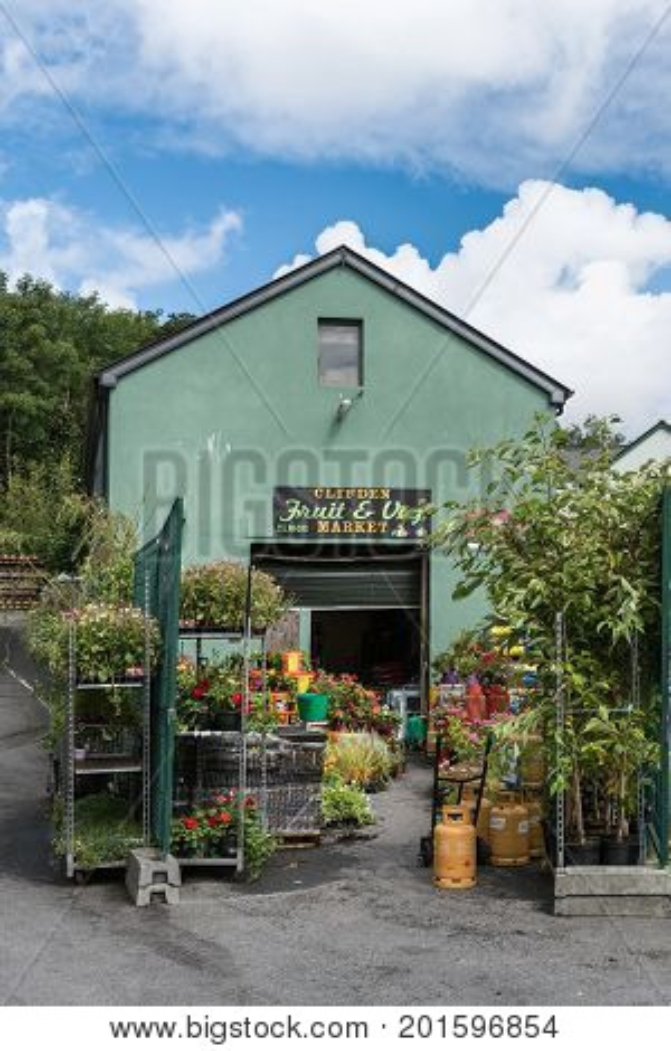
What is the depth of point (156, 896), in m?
8.977
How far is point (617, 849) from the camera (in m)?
8.969
